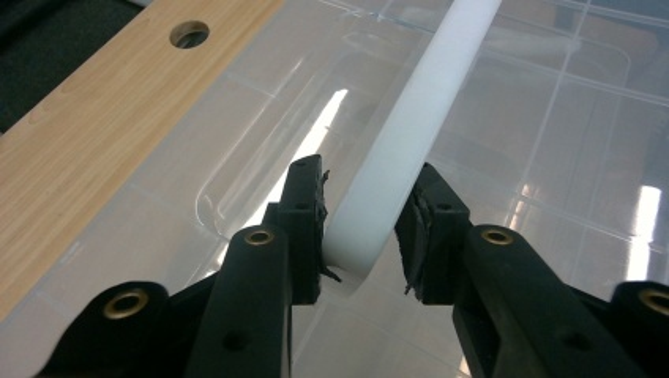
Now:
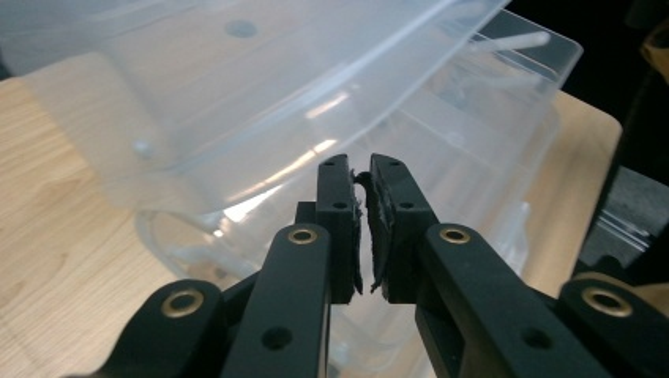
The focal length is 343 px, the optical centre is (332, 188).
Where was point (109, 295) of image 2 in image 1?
out of view
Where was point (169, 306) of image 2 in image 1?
on the gripper
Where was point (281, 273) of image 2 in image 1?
on the gripper
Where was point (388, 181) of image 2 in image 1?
on the gripper
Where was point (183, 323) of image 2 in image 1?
on the gripper
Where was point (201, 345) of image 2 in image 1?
on the gripper
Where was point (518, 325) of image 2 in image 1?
on the gripper
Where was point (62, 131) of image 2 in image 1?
[29, 230]
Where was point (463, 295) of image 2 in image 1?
on the gripper
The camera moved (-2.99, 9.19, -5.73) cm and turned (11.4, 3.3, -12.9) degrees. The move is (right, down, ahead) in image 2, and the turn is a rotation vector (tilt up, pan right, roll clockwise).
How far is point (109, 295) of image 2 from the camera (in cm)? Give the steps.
In image 1: out of view, so can't triangulate
Depth ≈ 26.6 cm
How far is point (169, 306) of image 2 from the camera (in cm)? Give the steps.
In image 1: it moves with the camera, so can't triangulate
Depth ≈ 6.0 cm
